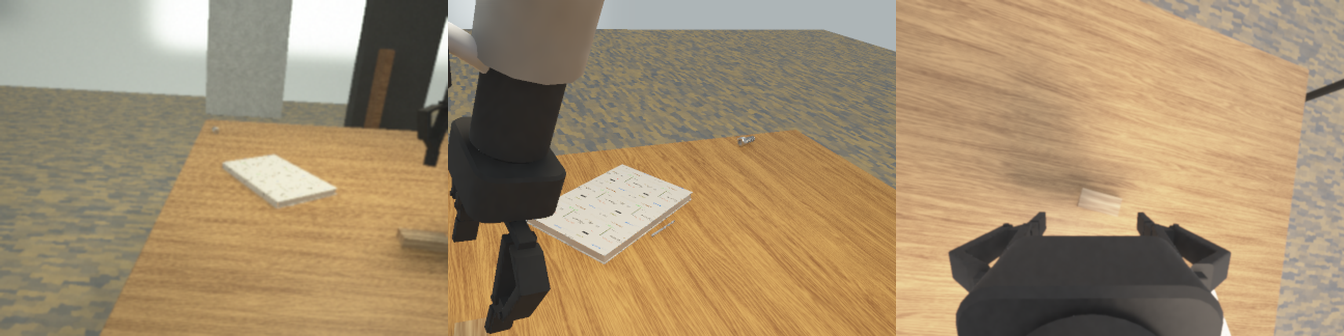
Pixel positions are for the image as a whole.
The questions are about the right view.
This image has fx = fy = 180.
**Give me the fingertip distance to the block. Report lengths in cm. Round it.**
Approx. 10 centimeters

